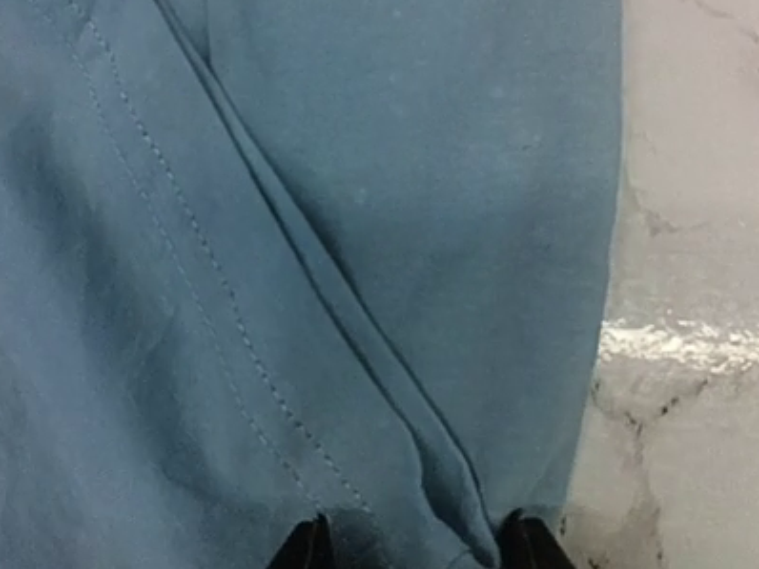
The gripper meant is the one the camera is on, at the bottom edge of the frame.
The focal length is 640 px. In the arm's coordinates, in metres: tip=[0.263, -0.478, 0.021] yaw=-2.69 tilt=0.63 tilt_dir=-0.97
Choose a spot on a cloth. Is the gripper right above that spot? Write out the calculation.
Cloth: pixel (205, 115)
Spot straight below the gripper: (421, 547)
Offset right in the picture ~ -0.037 m
Offset up in the picture ~ 0.073 m
Picture right, in the arm's axes = (cos(yaw), sin(yaw)) = (cos(-2.69), sin(-2.69)) = (-0.900, -0.436)
Picture up, in the arm's axes = (-sin(yaw), cos(yaw)) = (0.436, -0.900)
Move = offset right * picture right + offset up * picture up = -0.037 * (-0.900, -0.436) + 0.073 * (0.436, -0.900) = (0.065, -0.050) m
Target = tip + move = (0.263, -0.478) + (0.065, -0.050) = (0.328, -0.528) m
Length of the move = sqrt(0.065**2 + (-0.050)**2) = 0.082 m
Lined up (within 0.02 m)? 0.082 >= 0.02, so no
